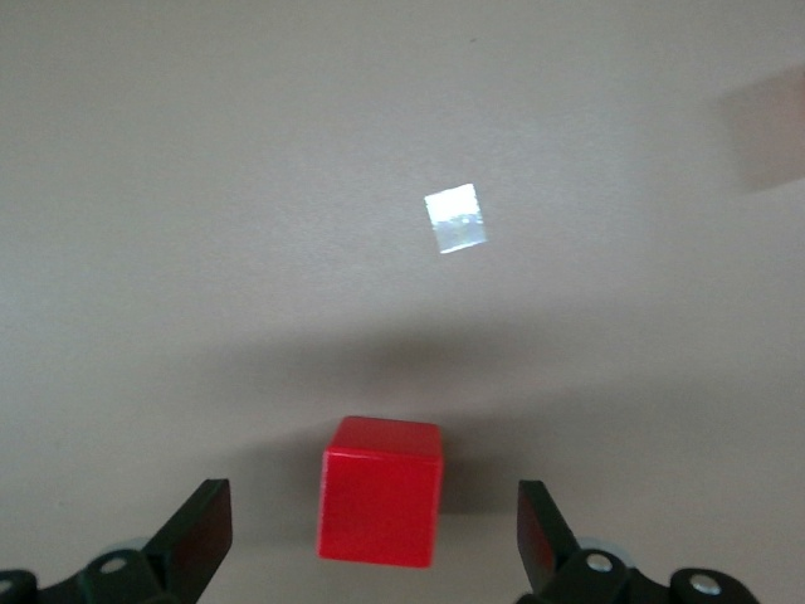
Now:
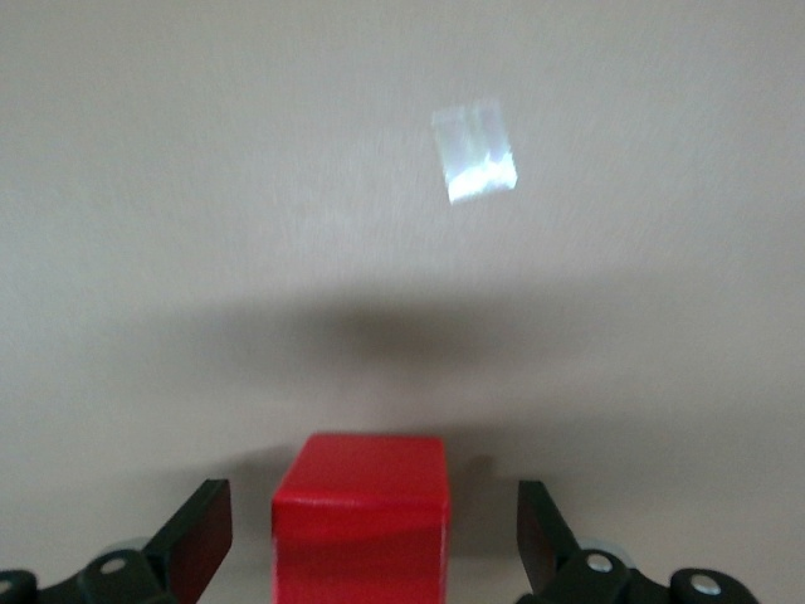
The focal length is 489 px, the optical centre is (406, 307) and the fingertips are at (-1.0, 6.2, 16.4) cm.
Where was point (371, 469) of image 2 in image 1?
[388, 439]
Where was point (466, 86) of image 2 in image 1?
[449, 174]
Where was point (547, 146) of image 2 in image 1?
[507, 213]
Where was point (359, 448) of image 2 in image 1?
[381, 426]
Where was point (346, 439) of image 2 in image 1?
[372, 421]
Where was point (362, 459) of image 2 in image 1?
[383, 433]
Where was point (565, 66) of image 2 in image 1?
[519, 159]
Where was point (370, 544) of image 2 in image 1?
[388, 486]
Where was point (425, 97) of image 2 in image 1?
[420, 183]
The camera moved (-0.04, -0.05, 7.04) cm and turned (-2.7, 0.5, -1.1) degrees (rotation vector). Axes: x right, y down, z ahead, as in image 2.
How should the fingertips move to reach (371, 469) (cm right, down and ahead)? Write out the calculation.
In image 1: (388, 439)
Lens distortion: small
Without the rotation = (388, 439) rotated by (2.7, -0.5, 1.1) degrees = (382, 414)
Parallax in y = 414 - 469 = -55 px
Pixels from centre = 414 - 307 = 107 px
Depth = (focal length · move down - pixels from centre · move ahead) / parallax = (489 · (-0.05) - 107 · 7.04) / (-55) = (-24.45 - 753.28) / (-55) = -777.73 / (-55) = 14.1 cm
Right of the camera = (x - centre x) · depth / focal length = (371 - 406) · 14.1 / 489 = -1.0 cm
Down from the camera = (y - centre y) · depth / focal length = (469 - 307) · 14.1 / 489 = 4.7 cm
Offset = (right, down, depth) - fingertips = (-1.0, 4.7, 14.1) - (-1.0, 6.2, 16.4) = (0.0, -1.5, -2.3) cm
Between the fingers? maybe
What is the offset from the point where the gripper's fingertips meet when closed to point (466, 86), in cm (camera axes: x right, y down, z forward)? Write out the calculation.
In image 1: (449, 174)
Lens distortion: small
Without the rotation = (449, 174) rotated by (2.7, -0.5, 1.1) degrees = (448, 150)
Parallax in y = 150 - 86 = 64 px
Pixels from centre = 150 - 307 = -157 px
Depth = (focal length · move down - pixels from centre · move ahead) / parallax = (489 · (-0.05) - (-157) · 7.04) / 64 = (-24.45 - (-1105.28)) / 64 = 1080.83 / 64 = 16.9 cm
Right of the camera = (x - centre x) · depth / focal length = (466 - 406) · 16.9 / 489 = 2.1 cm
Down from the camera = (y - centre y) · depth / focal length = (86 - 307) · 16.9 / 489 = -7.6 cm
Offset = (right, down, depth) - fingertips = (2.1, -7.6, 16.9) - (-1.0, 6.2, 16.4) = (3.1, -13.8, 0.5) cm
Between the fingers? no
